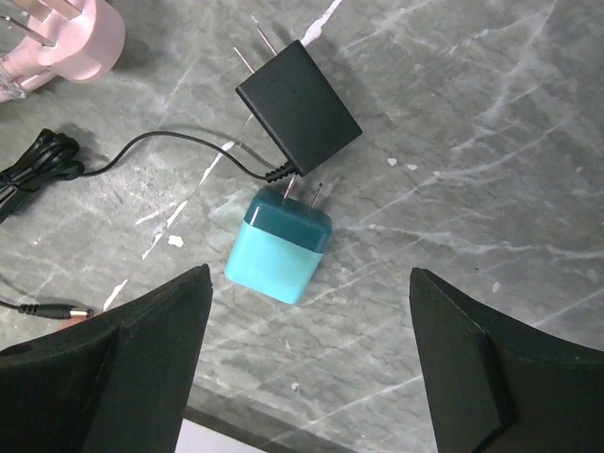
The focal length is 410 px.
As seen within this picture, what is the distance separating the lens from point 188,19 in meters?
0.193

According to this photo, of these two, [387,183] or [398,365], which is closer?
[387,183]

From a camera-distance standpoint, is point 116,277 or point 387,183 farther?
point 116,277

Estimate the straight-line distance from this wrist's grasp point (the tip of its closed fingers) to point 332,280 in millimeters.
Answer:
80

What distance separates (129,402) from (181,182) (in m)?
0.141

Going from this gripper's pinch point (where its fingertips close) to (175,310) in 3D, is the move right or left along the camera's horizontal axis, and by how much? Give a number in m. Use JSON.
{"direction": "left", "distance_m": 0.039}

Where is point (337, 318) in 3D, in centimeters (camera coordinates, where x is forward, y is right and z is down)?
(23.4, 2.1, 5.3)

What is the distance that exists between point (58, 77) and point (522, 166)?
23.6cm

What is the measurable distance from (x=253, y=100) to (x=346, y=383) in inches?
6.74

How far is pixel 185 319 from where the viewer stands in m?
0.126

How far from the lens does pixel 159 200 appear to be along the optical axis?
8.63 inches

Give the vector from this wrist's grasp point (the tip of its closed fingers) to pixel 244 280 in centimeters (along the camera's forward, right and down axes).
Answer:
(5.3, -3.1, 0.8)

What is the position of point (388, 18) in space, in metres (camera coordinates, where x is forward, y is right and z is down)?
(0.188, 0.041, -0.097)

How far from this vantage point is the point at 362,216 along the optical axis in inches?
8.51

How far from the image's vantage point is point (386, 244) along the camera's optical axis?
220 millimetres

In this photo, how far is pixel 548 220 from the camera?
0.694 feet

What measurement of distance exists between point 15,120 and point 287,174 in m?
0.139

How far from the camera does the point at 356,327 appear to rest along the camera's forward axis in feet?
0.772

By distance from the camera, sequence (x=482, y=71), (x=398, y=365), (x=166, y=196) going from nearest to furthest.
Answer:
(x=482, y=71), (x=166, y=196), (x=398, y=365)

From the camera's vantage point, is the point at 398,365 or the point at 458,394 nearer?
the point at 458,394

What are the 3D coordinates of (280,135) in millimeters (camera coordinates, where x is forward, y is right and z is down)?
(181, -9, -40)

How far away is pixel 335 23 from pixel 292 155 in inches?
2.64

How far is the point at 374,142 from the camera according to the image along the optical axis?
0.205 metres

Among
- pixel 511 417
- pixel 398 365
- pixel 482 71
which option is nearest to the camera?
pixel 511 417

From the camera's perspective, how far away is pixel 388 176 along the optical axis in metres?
0.209

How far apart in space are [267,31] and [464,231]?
0.142 meters

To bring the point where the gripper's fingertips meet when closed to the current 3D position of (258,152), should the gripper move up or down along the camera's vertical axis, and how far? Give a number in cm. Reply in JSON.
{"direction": "up", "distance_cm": 5.5}
